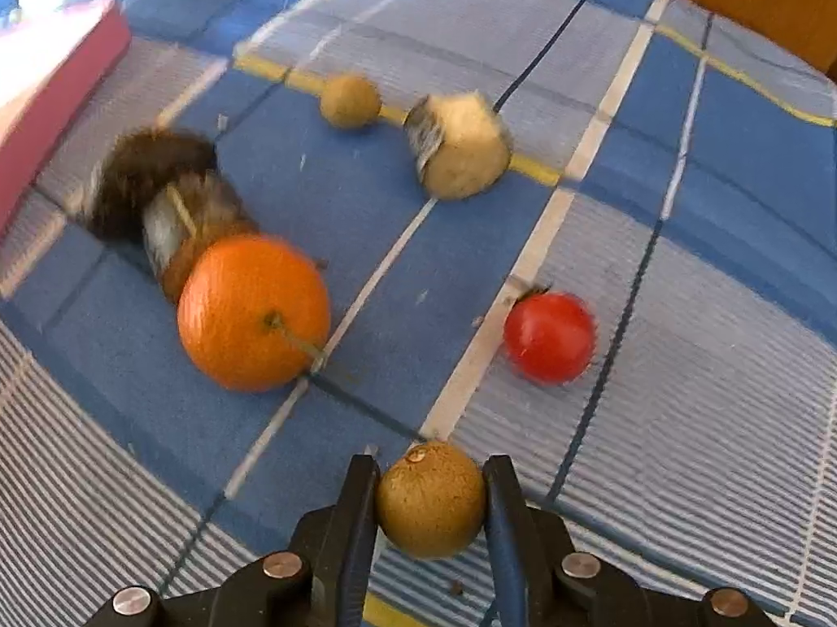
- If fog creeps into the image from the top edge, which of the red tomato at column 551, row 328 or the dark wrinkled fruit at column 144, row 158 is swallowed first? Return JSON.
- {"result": "the dark wrinkled fruit"}
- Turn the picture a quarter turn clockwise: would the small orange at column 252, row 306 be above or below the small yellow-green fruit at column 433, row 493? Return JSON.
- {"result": "above"}
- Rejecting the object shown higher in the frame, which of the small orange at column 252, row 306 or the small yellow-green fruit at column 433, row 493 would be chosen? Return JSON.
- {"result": "the small yellow-green fruit"}
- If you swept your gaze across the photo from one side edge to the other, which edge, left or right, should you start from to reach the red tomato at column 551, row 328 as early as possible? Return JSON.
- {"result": "right"}
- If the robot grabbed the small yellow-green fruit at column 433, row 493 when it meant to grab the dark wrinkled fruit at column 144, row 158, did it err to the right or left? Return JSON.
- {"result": "right"}
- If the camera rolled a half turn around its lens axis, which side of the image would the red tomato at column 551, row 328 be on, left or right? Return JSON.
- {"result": "left"}
